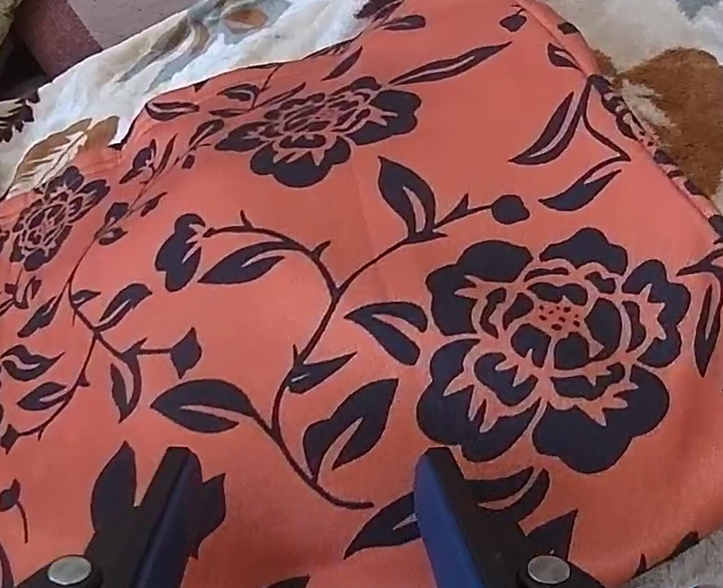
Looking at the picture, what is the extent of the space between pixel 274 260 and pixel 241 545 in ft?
0.28

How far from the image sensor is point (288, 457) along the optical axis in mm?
147

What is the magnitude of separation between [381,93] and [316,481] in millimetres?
149

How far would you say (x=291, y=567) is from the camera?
0.14 metres

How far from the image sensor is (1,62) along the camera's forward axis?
0.51 meters

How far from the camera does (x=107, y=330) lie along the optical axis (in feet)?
0.66

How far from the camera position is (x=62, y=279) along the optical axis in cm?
23.1

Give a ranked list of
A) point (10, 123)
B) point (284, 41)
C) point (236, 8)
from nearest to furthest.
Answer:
point (284, 41) < point (236, 8) < point (10, 123)

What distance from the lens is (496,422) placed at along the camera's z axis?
0.456ft

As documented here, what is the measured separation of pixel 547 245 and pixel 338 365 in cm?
6.9

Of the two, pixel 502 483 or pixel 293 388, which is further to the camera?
pixel 293 388

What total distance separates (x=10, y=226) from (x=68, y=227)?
71 millimetres

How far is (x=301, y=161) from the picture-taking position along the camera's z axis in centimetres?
19.7

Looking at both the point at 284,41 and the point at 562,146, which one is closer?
the point at 562,146

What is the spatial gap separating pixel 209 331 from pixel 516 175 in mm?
109

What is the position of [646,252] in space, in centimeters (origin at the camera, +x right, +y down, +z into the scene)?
(7.8, -1.1, 14.2)

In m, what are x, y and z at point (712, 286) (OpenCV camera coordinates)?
(0.089, -0.002, 0.126)

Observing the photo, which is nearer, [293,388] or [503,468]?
[503,468]

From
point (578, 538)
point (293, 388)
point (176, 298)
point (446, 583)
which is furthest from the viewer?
point (176, 298)

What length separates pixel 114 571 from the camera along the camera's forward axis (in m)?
0.07

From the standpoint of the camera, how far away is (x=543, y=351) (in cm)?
14.1

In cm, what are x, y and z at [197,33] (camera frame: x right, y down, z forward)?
(-12.6, -20.9, 41.0)

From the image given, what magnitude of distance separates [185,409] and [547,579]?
0.12 m
